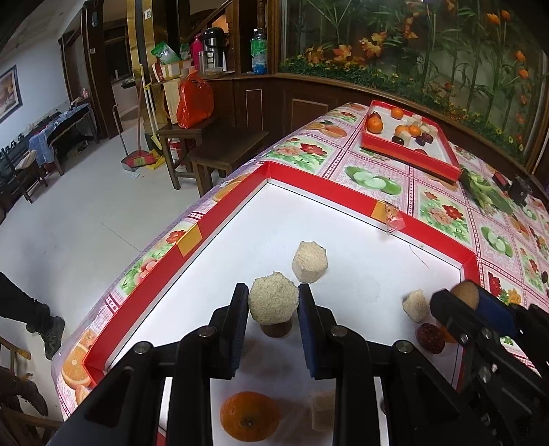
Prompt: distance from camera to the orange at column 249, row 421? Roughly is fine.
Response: 76 mm

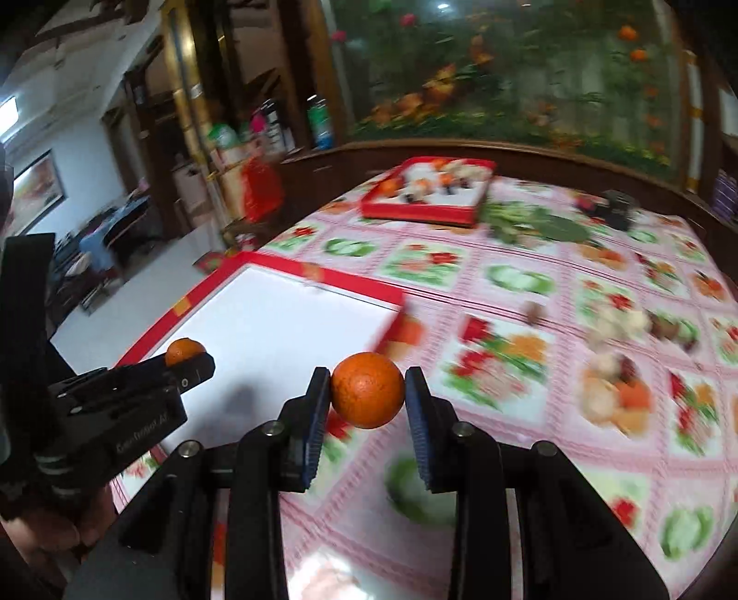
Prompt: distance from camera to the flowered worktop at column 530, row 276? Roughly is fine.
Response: 295 mm

